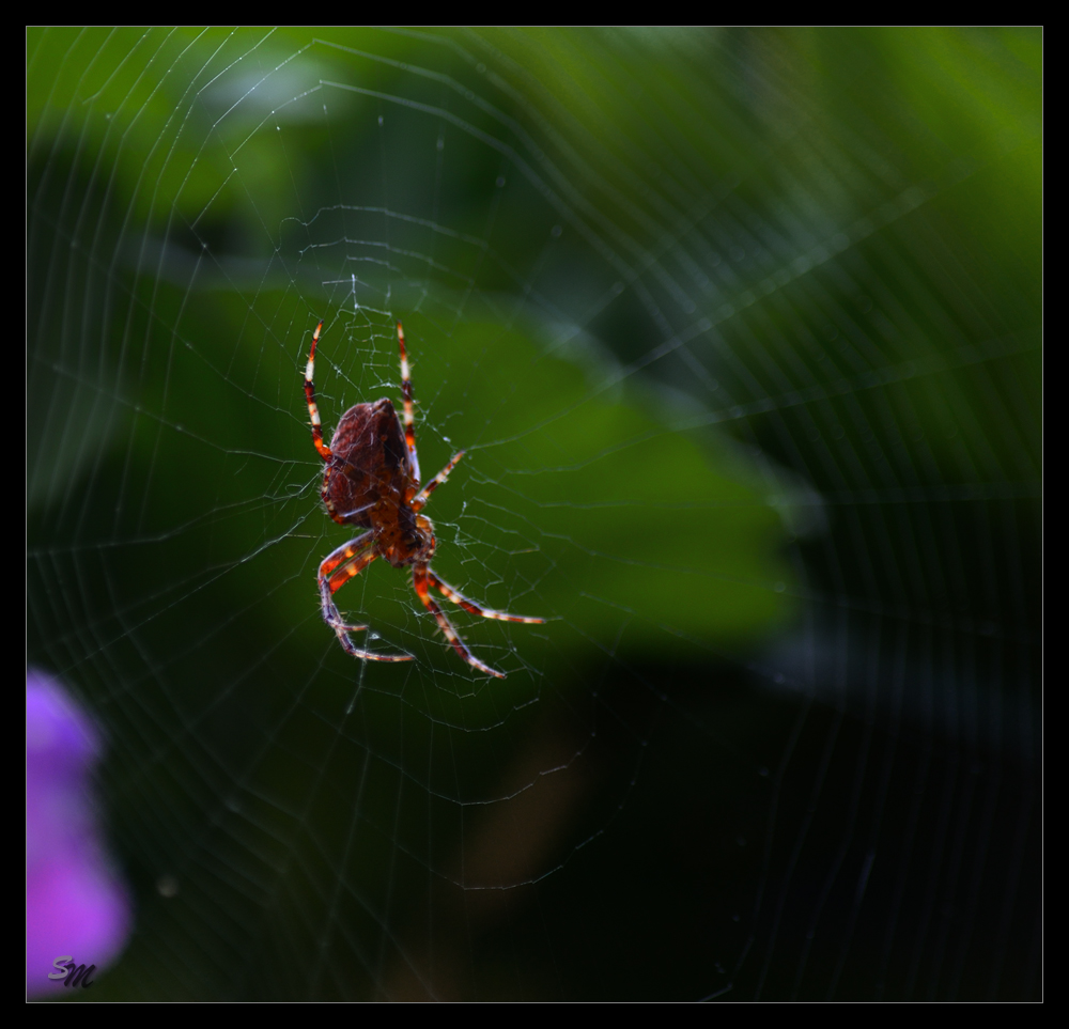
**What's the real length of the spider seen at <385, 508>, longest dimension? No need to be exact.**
around 3 cm

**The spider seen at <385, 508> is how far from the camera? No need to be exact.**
around 12 cm

